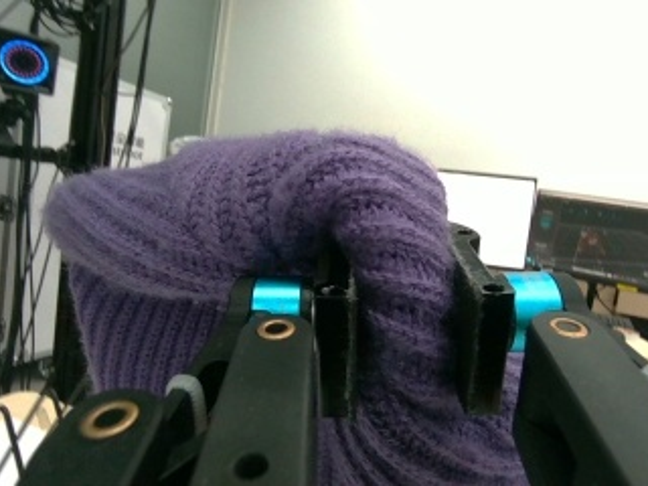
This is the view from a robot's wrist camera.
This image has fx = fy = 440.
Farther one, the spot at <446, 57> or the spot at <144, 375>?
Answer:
the spot at <446, 57>
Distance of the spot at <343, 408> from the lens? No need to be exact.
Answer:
9 cm
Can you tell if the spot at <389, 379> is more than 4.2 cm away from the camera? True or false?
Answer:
true
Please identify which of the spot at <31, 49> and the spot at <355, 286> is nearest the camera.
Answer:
the spot at <355, 286>
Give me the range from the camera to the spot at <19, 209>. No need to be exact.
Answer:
118 cm
